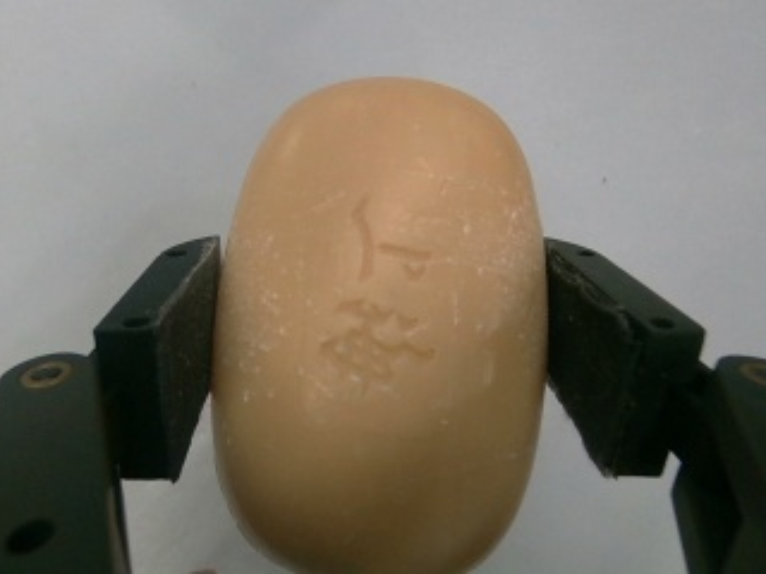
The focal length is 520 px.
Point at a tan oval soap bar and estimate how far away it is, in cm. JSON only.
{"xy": [381, 316], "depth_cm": 7.5}
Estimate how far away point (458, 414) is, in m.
0.075
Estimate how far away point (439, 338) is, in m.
0.075
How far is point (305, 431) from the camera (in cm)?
7.3
